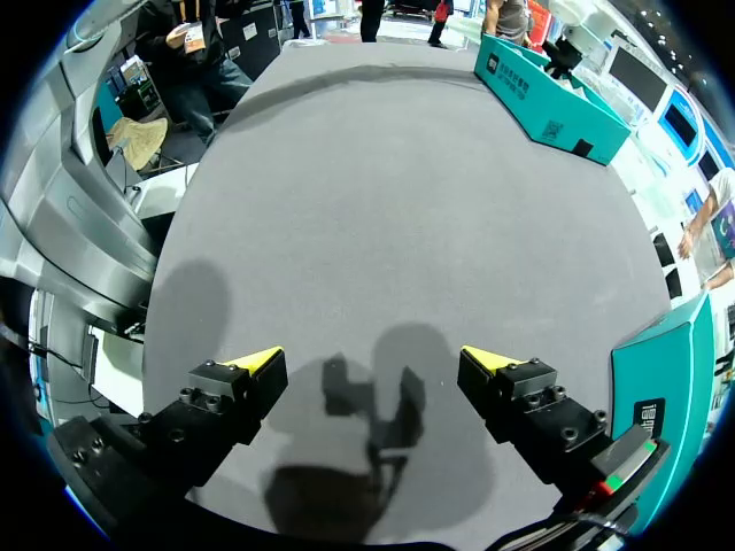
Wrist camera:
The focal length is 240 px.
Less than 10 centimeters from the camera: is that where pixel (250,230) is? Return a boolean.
false
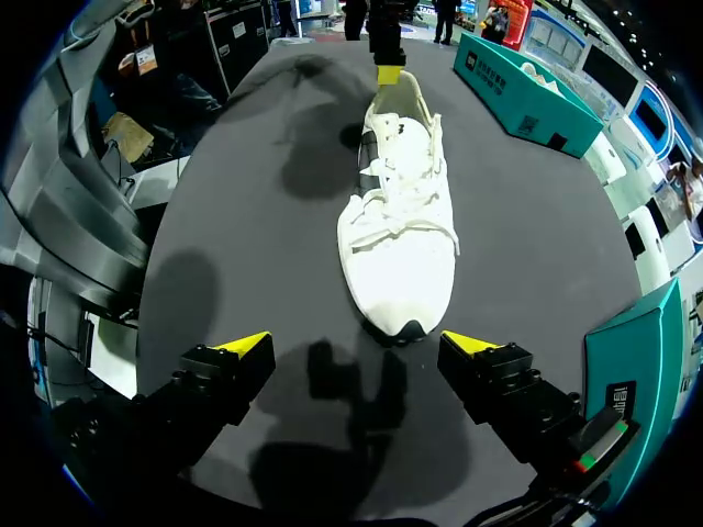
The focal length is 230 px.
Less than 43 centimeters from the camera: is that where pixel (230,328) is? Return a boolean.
true
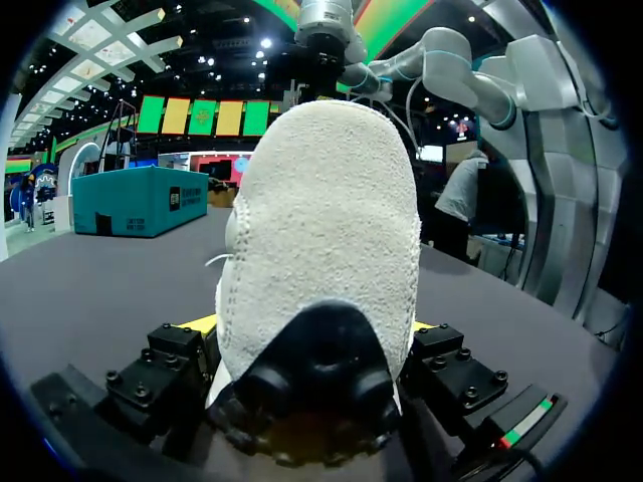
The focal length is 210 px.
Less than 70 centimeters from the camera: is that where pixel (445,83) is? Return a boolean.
true
